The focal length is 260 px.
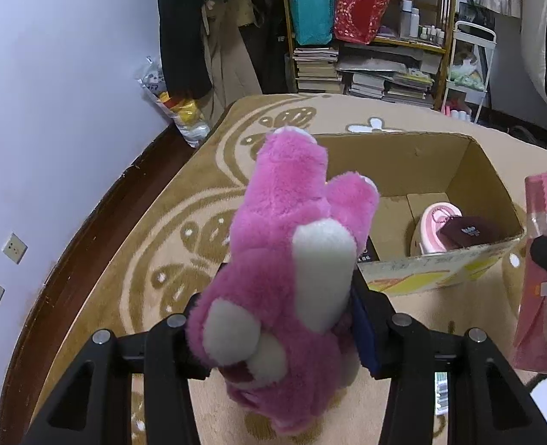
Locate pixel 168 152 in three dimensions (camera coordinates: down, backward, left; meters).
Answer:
(-0.351, -1.260, 0.548)

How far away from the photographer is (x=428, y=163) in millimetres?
283

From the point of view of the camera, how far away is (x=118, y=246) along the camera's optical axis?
0.960 m

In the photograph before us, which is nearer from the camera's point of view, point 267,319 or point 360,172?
point 267,319

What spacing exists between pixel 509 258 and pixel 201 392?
1.375 feet

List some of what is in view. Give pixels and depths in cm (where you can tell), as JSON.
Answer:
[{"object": "crowded bookshelf", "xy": [370, 49]}, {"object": "open cardboard box", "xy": [429, 161], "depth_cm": 28.0}, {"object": "pink plush bear", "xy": [292, 247], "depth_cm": 8.9}, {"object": "purple wall", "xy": [35, 92]}]

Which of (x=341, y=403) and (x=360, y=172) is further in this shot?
(x=360, y=172)

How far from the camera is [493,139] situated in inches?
15.72

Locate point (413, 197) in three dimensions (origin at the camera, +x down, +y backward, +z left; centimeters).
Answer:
(-3.2, -33.0, -19.4)

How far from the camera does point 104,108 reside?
85.1cm

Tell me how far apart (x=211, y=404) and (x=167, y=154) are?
126.0 centimetres

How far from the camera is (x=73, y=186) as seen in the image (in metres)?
0.836

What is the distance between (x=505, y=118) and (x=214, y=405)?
1.744 m

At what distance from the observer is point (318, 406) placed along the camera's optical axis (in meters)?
0.083

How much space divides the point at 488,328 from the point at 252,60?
1181 mm

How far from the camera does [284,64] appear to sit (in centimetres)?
104.8

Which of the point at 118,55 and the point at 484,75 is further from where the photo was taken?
the point at 484,75

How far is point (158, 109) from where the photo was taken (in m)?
1.123
